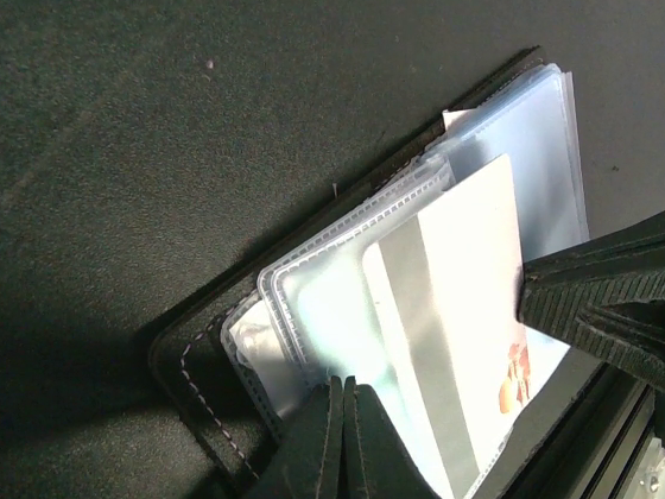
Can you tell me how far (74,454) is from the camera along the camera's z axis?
69 mm

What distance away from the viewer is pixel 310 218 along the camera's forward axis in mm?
96

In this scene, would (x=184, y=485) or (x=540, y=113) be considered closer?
(x=184, y=485)

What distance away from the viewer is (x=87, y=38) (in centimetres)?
6.7

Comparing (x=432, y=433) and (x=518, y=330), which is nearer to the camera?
(x=432, y=433)

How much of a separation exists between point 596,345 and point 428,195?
0.069 m

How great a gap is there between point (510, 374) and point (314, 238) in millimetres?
83

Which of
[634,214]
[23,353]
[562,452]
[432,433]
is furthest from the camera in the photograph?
[634,214]

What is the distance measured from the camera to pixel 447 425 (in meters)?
0.120

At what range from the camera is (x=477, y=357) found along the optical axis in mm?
125

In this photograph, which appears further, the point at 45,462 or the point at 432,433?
the point at 432,433

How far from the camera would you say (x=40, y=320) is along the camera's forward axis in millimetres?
65

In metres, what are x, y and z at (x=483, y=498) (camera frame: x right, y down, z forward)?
(0.051, 0.083, 0.154)

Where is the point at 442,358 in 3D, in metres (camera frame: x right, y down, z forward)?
(0.027, 0.027, 0.115)

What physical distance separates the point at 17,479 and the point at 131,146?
0.163 feet

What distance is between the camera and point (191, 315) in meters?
0.079

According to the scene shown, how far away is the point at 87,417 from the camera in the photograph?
70mm

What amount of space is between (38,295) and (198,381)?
0.028 metres

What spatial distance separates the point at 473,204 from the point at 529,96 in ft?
0.146

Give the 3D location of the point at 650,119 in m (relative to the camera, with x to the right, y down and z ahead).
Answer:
(0.183, -0.075, 0.262)

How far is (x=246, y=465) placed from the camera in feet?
0.286

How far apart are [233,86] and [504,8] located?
0.345 feet

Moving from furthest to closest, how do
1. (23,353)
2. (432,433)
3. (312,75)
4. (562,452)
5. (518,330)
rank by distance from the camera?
(562,452) → (518,330) → (432,433) → (312,75) → (23,353)
